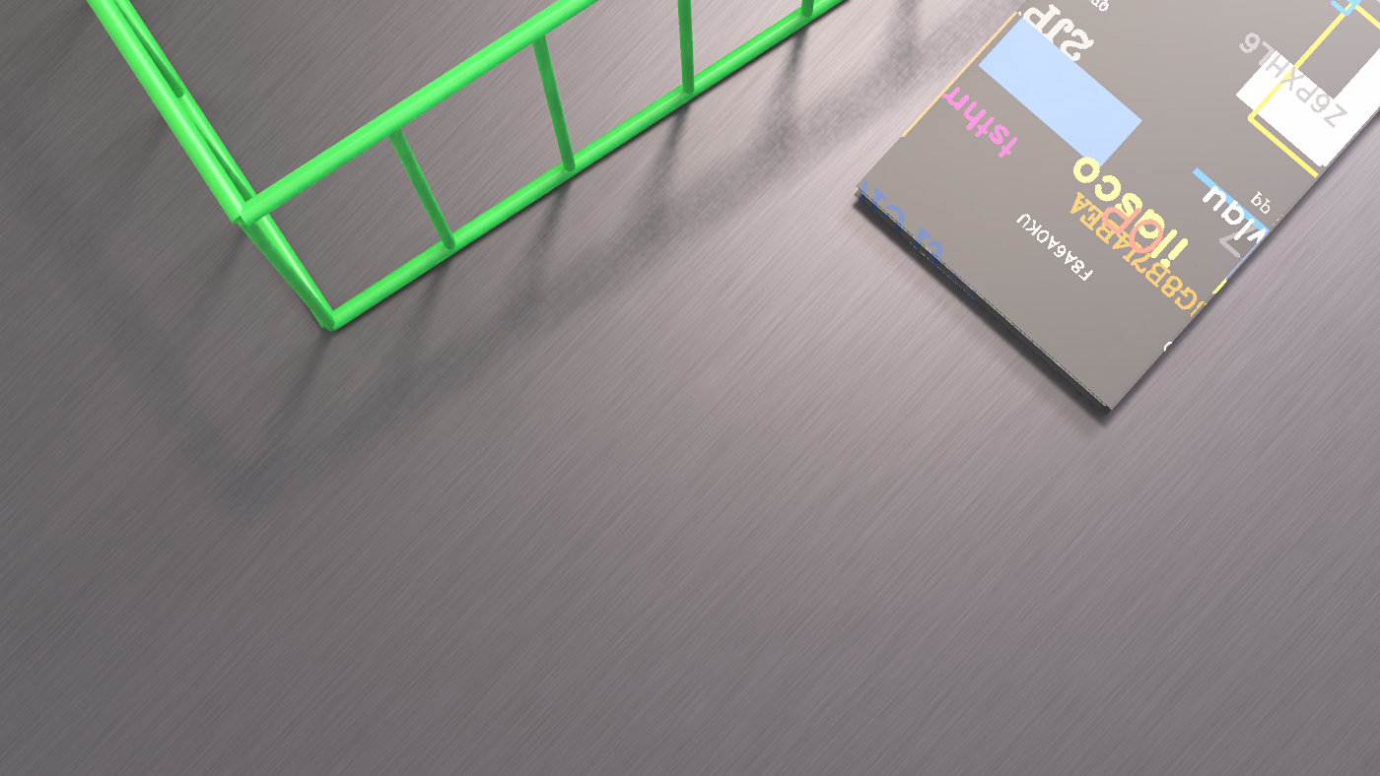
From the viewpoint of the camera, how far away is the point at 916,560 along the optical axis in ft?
3.301

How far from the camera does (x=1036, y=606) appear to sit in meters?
1.003

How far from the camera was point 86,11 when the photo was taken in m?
1.038

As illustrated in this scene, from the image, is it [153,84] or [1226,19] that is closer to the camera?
[153,84]

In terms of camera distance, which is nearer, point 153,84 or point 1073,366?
point 153,84

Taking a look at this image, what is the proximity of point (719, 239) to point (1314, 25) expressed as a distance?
0.226 metres

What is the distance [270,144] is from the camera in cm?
103.0

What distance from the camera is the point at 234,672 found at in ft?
3.292

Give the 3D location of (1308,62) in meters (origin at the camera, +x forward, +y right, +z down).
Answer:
(1.015, 0.220, -0.116)

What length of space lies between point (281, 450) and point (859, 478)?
20.6 cm

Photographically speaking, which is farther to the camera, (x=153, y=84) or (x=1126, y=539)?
(x=1126, y=539)

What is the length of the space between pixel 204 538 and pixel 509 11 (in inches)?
8.64

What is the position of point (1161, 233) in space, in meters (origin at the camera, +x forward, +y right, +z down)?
(1.007, 0.167, -0.054)

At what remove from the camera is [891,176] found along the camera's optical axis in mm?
1011

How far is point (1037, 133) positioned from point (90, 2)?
1.139 ft

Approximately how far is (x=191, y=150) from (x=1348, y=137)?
420 mm

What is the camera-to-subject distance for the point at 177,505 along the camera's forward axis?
101.2cm

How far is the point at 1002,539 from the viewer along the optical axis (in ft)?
3.304

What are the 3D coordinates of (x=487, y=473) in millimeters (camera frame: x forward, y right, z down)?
(1013, -72, 30)

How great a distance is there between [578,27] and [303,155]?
0.360 feet

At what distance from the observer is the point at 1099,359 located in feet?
3.283
